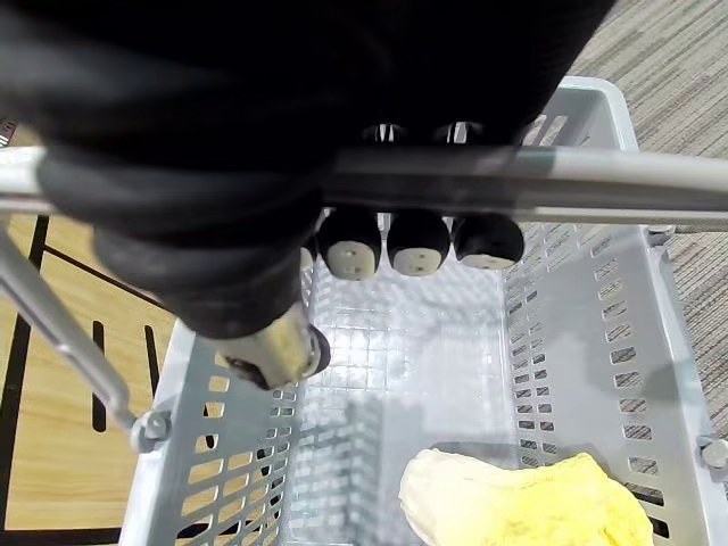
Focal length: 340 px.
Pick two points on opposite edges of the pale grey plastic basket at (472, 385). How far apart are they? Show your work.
True span ≈ 26.1 cm
Endpoints: (158, 385), (698, 385)
Span in pixels = 698 - 158 = 540 px
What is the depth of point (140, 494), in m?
0.15
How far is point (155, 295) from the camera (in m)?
0.07
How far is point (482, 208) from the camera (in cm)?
8.3
